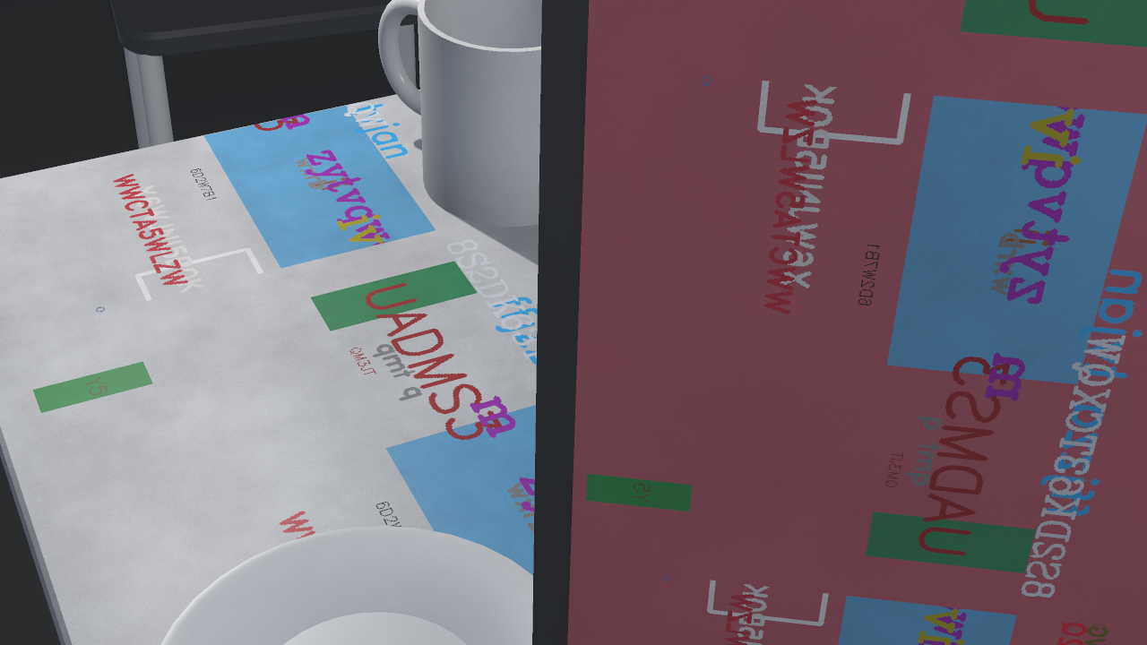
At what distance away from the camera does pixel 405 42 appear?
2.49 meters

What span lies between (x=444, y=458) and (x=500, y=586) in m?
0.09

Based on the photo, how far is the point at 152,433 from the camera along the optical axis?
2.289 feet

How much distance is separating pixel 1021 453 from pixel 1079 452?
0.01 m

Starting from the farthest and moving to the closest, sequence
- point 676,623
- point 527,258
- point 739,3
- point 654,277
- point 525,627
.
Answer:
point 527,258 > point 525,627 > point 676,623 > point 654,277 > point 739,3

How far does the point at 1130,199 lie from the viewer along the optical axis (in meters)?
0.34

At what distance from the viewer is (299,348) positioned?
74.3 centimetres

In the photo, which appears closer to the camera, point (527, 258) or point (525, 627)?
point (525, 627)

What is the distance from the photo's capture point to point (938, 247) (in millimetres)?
348

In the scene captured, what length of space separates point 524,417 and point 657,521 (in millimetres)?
310

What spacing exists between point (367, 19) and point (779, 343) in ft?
5.62

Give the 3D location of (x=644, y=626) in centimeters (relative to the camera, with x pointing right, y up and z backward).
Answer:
(1.8, -7.5, -42.6)

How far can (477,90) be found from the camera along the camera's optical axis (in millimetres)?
778

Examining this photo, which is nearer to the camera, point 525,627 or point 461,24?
point 525,627

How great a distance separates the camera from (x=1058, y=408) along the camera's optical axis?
0.37 meters

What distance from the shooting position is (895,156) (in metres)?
0.34

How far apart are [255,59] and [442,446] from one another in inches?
88.49

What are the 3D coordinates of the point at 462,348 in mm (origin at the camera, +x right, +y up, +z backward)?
(-48, -11, -746)

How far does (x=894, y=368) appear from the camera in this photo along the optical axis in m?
0.37

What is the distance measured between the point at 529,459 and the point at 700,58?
1.244 feet

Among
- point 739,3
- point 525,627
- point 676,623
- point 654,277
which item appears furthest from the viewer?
point 525,627

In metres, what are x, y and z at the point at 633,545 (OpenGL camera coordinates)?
(0.014, -0.053, -0.410)
